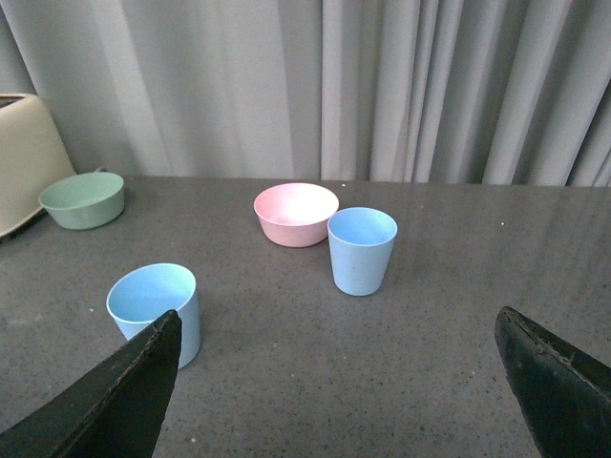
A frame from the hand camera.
1. Depth of the spot at pixel (x=489, y=319) from the viewer?
About 416 mm.
2. Camera distance of the spot at pixel (x=98, y=169)?
About 764 mm.
3. depth from camera for the spot at pixel (x=100, y=238)
About 562 mm.
4. Which is the closer of the two, the spot at pixel (x=406, y=90) or the spot at pixel (x=569, y=344)?
The spot at pixel (x=569, y=344).
5. Would you say the spot at pixel (x=345, y=28) or the spot at pixel (x=404, y=346) is farther from the camera?
The spot at pixel (x=345, y=28).
